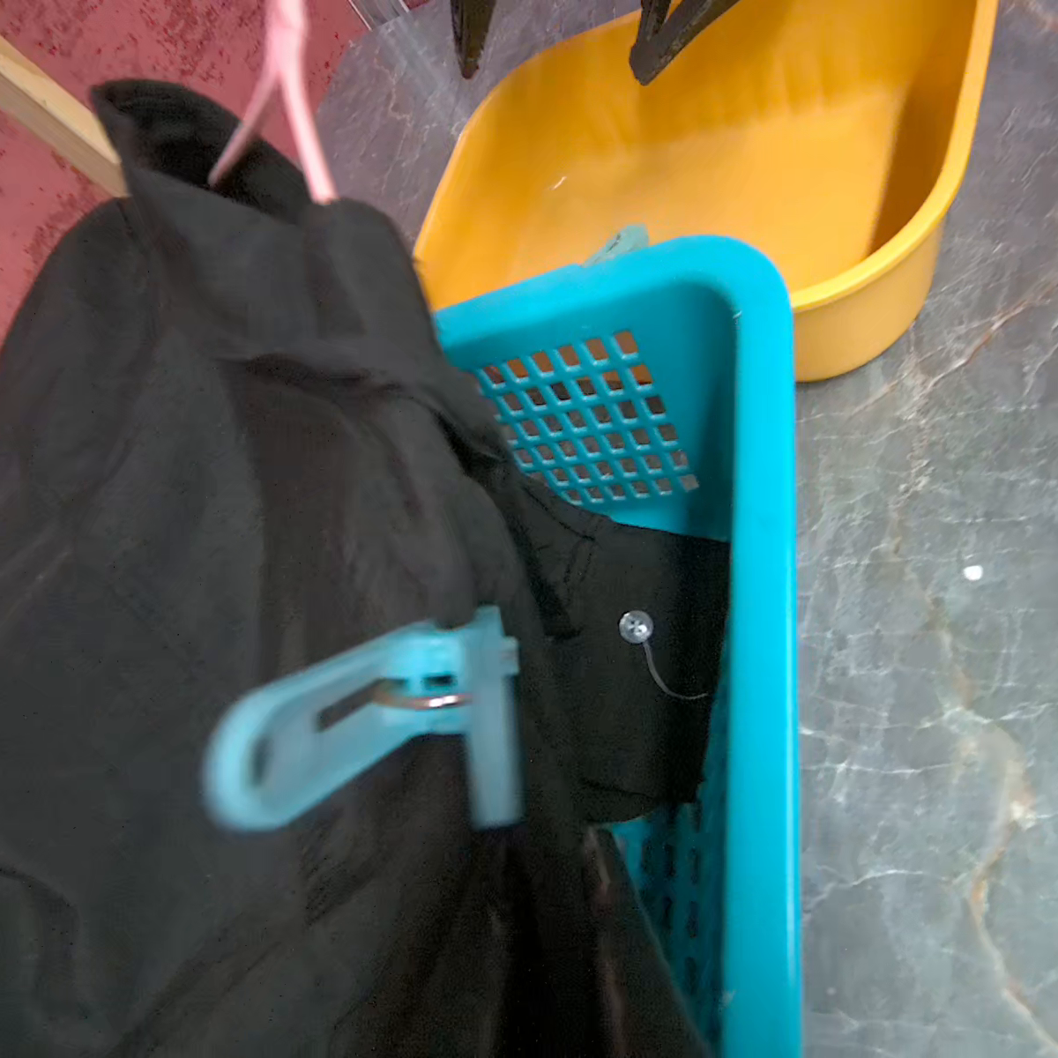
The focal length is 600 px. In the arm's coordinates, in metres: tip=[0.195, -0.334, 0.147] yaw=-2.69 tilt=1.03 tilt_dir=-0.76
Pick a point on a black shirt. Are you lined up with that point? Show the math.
Black shirt: at (122, 551)
Going straight down, the gripper lands at: (756, 848)
Error right in the picture ≈ -0.107 m
Error up in the picture ≈ 0.065 m
Picture right, in the arm's axes = (cos(yaw), sin(yaw)) = (cos(-2.69), sin(-2.69)) = (-0.900, -0.436)
Picture up, in the arm's axes = (-sin(yaw), cos(yaw)) = (0.436, -0.900)
Move = error right × picture right + error up × picture up = -0.107 × (-0.900, -0.436) + 0.065 × (0.436, -0.900) = (0.125, -0.012) m
Goal = tip + move = (0.195, -0.334) + (0.125, -0.012) = (0.320, -0.346) m
Length of the move = √(0.125² + (-0.012)²) = 0.126 m
Lined up (within 0.02 m)? 0.126 ≥ 0.02, so no
